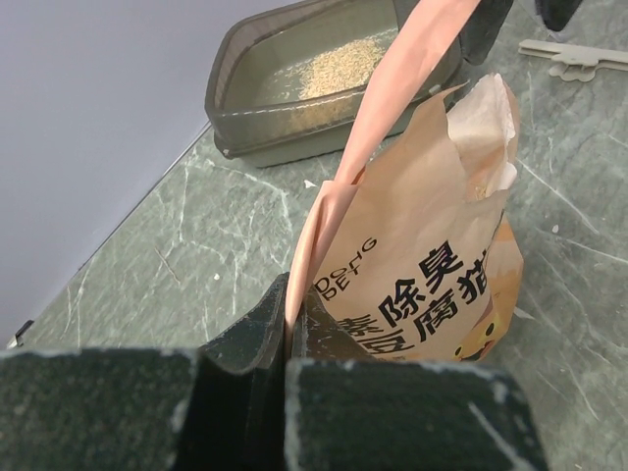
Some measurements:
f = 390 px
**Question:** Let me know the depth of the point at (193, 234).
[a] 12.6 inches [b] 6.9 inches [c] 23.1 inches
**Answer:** c

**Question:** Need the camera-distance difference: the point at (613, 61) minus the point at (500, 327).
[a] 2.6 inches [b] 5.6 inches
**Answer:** b

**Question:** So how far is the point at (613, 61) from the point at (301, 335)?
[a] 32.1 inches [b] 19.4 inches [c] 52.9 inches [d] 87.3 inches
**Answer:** b

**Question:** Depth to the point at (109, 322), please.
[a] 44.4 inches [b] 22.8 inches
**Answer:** b

